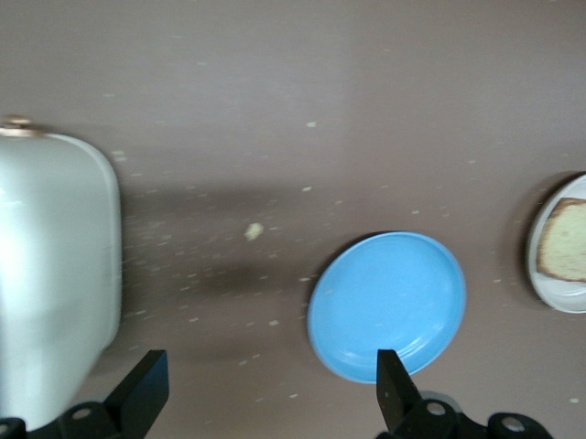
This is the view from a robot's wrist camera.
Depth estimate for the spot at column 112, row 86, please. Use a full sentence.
The camera sees the spot at column 112, row 86 at a depth of 33.8 cm.

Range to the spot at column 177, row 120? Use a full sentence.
The depth at the spot at column 177, row 120 is 35.6 cm.

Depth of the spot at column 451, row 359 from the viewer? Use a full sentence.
From the lens, the spot at column 451, row 359 is about 49.2 cm away.

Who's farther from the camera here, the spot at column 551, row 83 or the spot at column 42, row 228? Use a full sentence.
Between the spot at column 551, row 83 and the spot at column 42, row 228, the object deeper in the scene is the spot at column 551, row 83.

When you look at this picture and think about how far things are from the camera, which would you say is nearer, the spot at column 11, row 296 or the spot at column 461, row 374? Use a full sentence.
Comparing the spot at column 11, row 296 and the spot at column 461, row 374, the smaller distance from the camera belongs to the spot at column 11, row 296.

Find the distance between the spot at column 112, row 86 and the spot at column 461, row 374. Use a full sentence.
The vector from the spot at column 112, row 86 to the spot at column 461, row 374 has a length of 56.4 cm.

